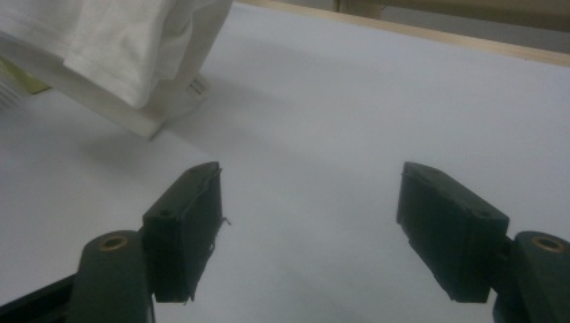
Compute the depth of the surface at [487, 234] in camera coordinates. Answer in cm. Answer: 6.8cm from the camera.
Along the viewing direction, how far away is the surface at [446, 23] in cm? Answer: It's about 148.6cm away.
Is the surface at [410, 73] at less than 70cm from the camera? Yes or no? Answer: yes
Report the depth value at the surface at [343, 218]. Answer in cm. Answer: That's 18.0cm.
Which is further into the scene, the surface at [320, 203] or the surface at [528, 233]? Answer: The surface at [320, 203], it's more distant.
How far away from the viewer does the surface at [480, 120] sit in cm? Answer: Its depth is about 24.4cm.
